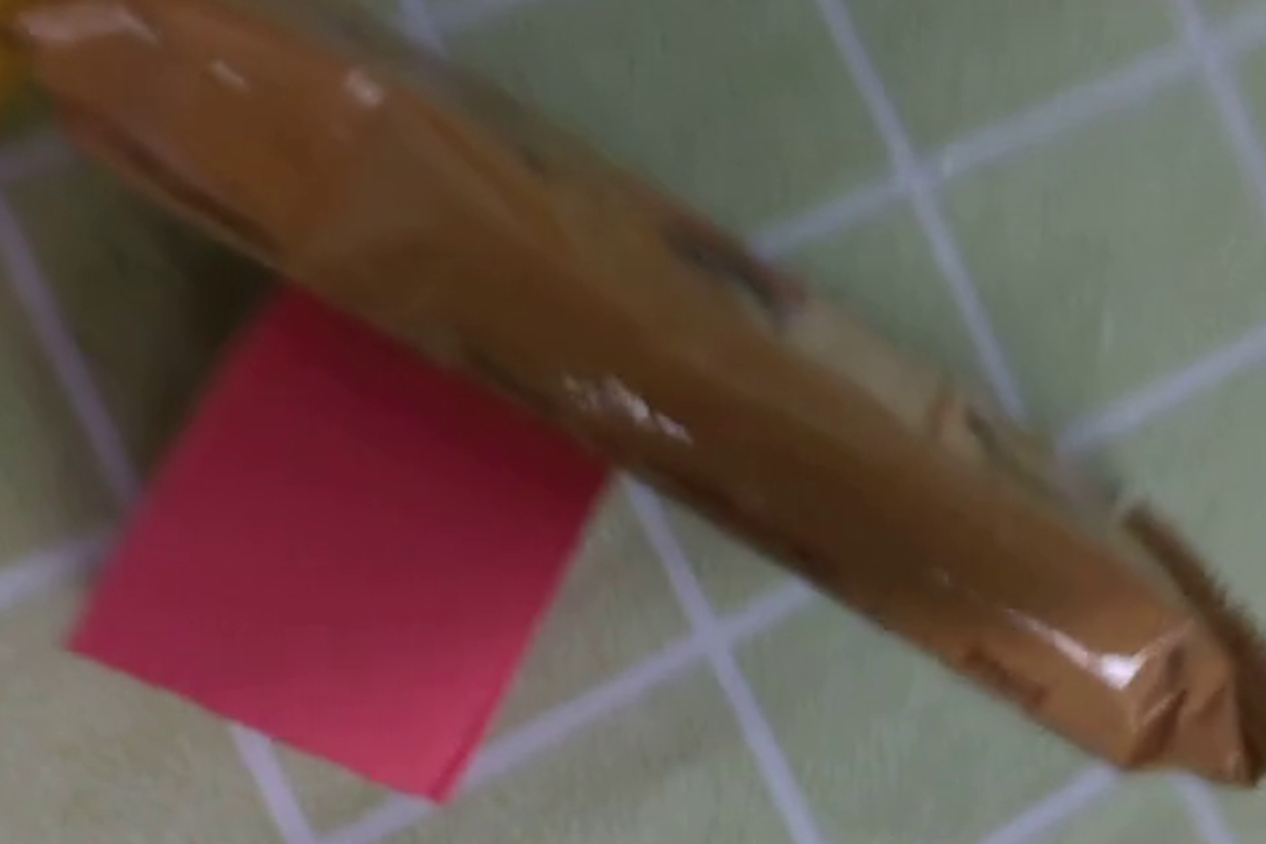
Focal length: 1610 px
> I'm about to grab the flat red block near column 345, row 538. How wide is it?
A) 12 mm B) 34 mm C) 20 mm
B) 34 mm
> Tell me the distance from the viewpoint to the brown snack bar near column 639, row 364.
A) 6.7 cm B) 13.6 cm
B) 13.6 cm
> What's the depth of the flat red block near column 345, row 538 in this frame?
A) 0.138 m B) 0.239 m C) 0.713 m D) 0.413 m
A) 0.138 m
